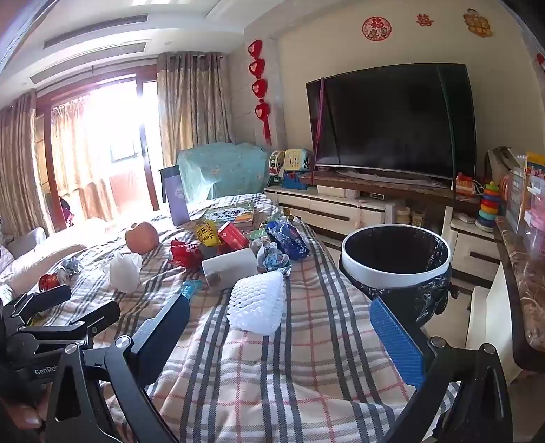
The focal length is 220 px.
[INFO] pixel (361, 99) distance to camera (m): 1.18
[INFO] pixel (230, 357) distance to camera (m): 0.19
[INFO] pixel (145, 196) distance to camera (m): 2.53
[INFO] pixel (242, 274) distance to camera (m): 0.31
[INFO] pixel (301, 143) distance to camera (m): 1.98
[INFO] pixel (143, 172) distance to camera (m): 2.36
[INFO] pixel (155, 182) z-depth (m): 2.40
